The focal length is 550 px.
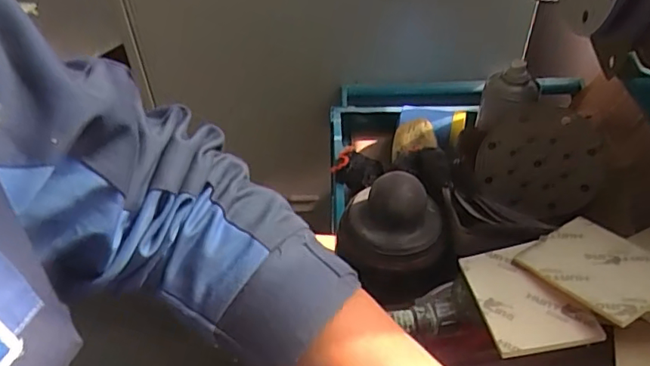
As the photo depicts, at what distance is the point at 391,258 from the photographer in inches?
21.71

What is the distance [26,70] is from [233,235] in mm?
130

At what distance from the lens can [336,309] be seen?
0.298 metres

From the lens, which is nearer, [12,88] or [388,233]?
[12,88]

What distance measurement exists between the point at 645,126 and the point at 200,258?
1.882ft

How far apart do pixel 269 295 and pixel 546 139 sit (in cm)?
43.5

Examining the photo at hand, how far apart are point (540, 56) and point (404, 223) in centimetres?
41.8

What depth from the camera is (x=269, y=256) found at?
1.013 ft

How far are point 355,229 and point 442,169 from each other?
120mm

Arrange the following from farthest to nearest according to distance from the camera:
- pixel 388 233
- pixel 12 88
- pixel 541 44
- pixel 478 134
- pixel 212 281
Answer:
pixel 541 44
pixel 478 134
pixel 388 233
pixel 212 281
pixel 12 88

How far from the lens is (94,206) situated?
272 mm

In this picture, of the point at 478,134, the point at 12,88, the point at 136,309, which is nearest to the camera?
the point at 12,88

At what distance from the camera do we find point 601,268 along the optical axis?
0.410 meters

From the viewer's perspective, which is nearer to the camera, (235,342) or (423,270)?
(235,342)

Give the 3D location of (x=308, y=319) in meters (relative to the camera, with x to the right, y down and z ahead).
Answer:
(-0.009, 0.072, 0.293)

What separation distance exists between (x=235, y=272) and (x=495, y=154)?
42.5 cm

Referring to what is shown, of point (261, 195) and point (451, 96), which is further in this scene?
point (451, 96)

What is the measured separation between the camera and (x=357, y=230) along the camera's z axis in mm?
559

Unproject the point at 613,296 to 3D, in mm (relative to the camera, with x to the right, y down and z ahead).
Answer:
(203, 80, 383)

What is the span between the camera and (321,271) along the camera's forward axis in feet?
1.028

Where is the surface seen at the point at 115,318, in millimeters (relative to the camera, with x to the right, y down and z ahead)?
(-387, 250, 1028)

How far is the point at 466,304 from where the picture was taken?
1.453 feet

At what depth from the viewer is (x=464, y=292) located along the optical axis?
444mm
